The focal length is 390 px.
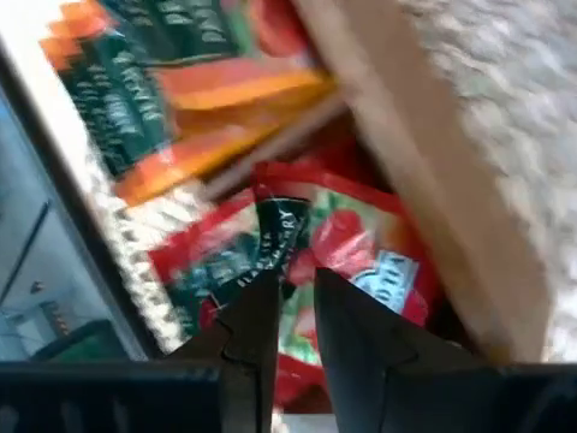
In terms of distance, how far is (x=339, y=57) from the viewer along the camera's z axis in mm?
93

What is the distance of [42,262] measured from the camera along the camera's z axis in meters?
2.70

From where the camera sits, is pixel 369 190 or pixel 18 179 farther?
pixel 18 179

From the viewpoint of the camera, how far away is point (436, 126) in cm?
11.1

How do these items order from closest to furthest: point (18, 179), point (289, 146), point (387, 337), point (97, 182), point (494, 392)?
point (494, 392) < point (387, 337) < point (289, 146) < point (97, 182) < point (18, 179)

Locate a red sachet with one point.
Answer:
(338, 260)

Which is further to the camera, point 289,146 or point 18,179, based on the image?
point 18,179

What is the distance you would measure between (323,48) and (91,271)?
0.29 meters

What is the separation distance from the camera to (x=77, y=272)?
7.878 ft

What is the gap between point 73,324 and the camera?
2631 millimetres

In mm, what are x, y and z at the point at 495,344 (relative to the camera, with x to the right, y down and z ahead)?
(57, 35, 110)

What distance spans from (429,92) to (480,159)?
2.8 centimetres

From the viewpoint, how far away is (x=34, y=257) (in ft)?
9.07

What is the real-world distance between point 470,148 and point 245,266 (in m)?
0.08

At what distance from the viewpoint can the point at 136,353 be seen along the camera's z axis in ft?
1.01

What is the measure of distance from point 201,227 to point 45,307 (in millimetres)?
3049

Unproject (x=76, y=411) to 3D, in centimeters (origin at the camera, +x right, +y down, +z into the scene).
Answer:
(-2.0, 1.8, 3.4)

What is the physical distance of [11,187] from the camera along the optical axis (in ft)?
8.37
